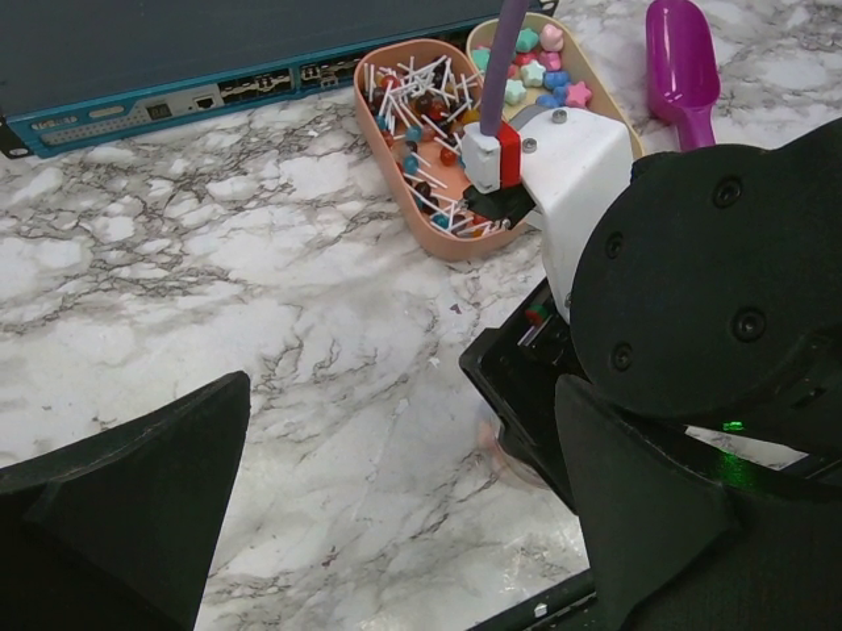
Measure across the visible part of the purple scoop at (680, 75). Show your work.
Actual size ≈ 6.3 cm
Edge pixels: (647, 76), (717, 74)
Size in pixels = √((717 - 647)² + (76 - 74)²) = 70 px
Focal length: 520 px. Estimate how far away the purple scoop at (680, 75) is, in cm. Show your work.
Distance from the camera = focal length × actual size / size in pixels = 520 × 6.3 / 70 = 46.8 cm
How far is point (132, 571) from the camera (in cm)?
8.9
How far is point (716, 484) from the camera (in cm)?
7.2
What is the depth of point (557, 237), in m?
0.18
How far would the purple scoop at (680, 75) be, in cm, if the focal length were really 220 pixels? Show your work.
Distance from the camera = focal length × actual size / size in pixels = 220 × 6.3 / 70 = 19.8 cm
